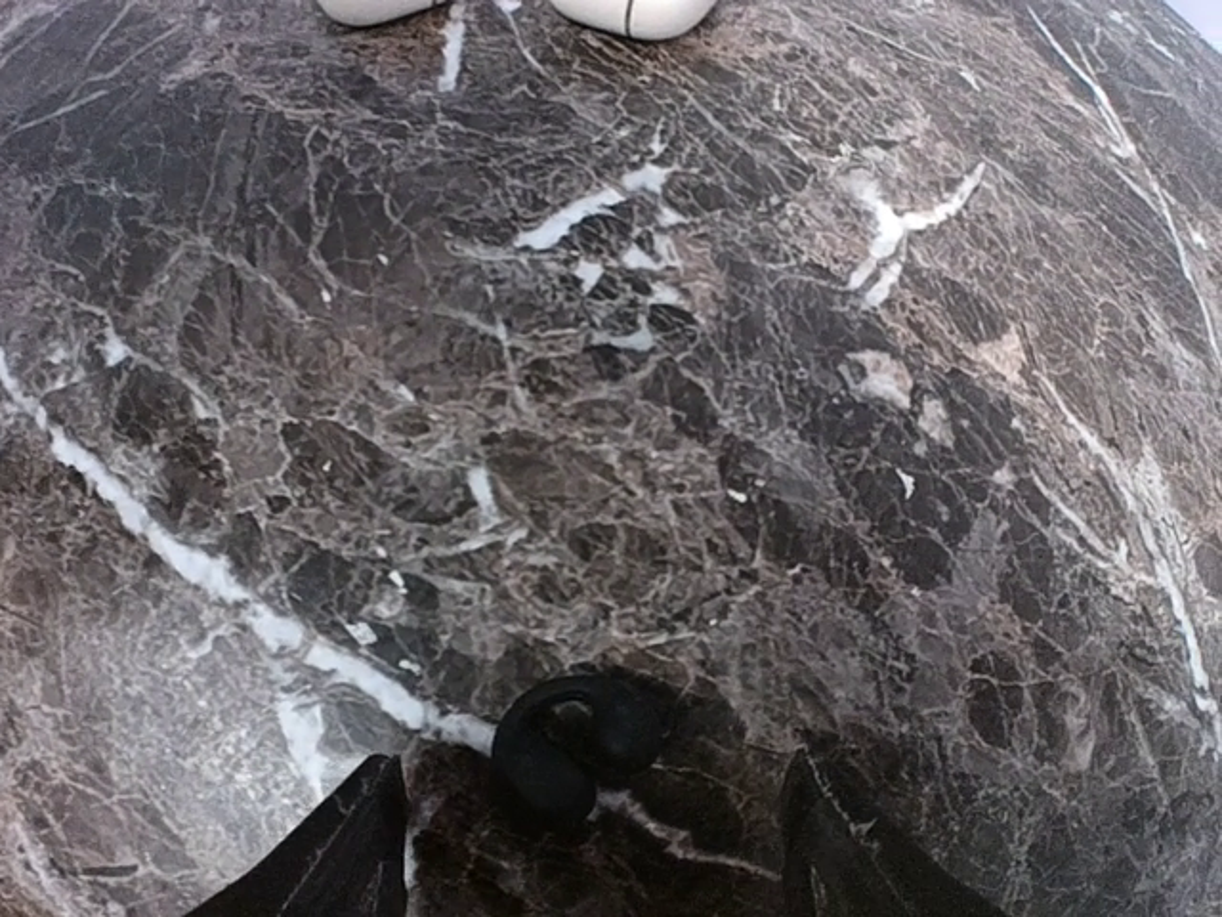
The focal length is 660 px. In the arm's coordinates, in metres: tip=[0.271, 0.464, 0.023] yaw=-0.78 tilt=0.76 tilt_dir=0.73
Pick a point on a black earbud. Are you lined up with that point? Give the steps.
Black earbud: pixel (575, 734)
Where the gripper would land if lowered vertically: (595, 792)
Offset right in the picture ≈ -0.003 m
Offset up in the picture ≈ 0.009 m
Picture right, in the arm's axes = (cos(yaw), sin(yaw)) = (cos(-0.78), sin(-0.78)) = (0.711, -0.703)
Picture up, in the arm's axes = (-sin(yaw), cos(yaw)) = (0.703, 0.711)
Move = offset right × picture right + offset up × picture up = -0.003 × (0.711, -0.703) + 0.009 × (0.703, 0.711) = (0.004, 0.009) m
Target = tip + move = (0.271, 0.464) + (0.004, 0.009) = (0.275, 0.473) m
Length of the move = √(0.004² + 0.009²) = 0.010 m
Lined up (within 0.02 m)? 0.010 < 0.02, so yes
